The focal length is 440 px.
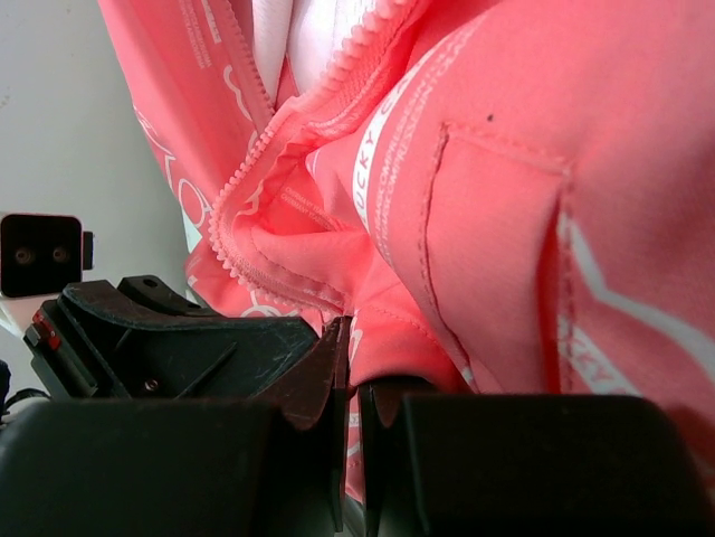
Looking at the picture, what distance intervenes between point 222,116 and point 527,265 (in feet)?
0.574

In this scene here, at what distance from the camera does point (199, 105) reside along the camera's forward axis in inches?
7.85

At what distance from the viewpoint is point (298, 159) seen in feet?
0.579

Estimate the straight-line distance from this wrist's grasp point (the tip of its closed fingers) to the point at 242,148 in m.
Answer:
0.110

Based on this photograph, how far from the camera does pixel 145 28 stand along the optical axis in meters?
0.182

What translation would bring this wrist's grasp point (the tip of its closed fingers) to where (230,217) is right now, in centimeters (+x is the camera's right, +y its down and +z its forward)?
(-5.1, -4.1, 3.5)

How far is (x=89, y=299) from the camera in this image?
0.202m

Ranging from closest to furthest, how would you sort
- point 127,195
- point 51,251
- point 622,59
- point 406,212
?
point 622,59
point 406,212
point 51,251
point 127,195

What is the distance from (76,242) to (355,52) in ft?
0.672

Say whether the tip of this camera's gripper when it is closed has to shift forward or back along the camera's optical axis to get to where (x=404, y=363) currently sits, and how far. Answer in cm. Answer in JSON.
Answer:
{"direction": "back", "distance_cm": 5.2}

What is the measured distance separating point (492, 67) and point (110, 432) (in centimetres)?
7.1

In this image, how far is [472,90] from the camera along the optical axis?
74mm

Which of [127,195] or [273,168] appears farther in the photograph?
[127,195]

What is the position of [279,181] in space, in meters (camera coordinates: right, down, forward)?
(-0.031, -0.035, 0.184)

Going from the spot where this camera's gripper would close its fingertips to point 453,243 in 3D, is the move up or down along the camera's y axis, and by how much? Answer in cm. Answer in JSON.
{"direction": "up", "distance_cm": 2.5}

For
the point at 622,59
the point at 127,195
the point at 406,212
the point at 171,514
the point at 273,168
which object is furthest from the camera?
the point at 127,195

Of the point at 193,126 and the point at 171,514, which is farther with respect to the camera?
the point at 193,126

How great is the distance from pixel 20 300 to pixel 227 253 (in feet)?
0.423

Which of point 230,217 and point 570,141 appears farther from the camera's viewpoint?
point 230,217

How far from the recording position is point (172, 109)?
19.4cm

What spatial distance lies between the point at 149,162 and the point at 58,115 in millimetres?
127

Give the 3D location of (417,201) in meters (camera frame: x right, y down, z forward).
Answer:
(0.013, -0.013, 0.088)

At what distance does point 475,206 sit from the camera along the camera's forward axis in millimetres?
75

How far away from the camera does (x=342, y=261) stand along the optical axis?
0.511 ft

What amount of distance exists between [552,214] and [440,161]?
2.5cm

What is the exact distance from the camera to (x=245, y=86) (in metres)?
0.203

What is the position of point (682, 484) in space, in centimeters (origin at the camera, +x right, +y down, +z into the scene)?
(2.2, 1.5, 2.9)
